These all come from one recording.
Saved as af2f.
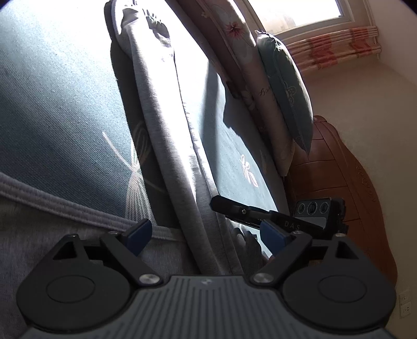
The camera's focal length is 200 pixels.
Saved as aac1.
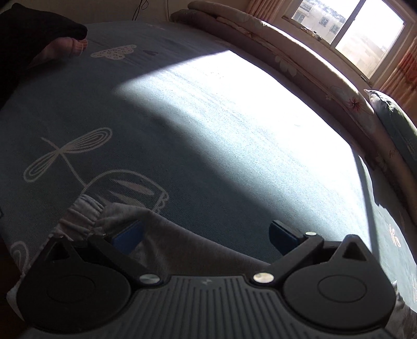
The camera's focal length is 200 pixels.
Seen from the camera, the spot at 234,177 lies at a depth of 0.24 metres.
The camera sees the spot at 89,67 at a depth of 0.26 metres.
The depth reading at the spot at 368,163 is 0.62 metres.
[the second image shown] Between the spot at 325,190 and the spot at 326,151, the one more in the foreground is the spot at 325,190.
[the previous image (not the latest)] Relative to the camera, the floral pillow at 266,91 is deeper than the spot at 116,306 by 0.78 metres.
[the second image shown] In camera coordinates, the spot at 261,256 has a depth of 0.18 metres.
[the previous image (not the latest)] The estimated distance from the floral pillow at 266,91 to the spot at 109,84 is 0.82 metres.
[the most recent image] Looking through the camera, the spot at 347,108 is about 0.69 metres away.
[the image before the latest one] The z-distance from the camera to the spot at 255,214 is 0.20 metres.
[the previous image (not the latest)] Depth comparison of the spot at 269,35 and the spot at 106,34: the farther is the spot at 269,35.
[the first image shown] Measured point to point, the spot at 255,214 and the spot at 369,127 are 1.87 metres apart.
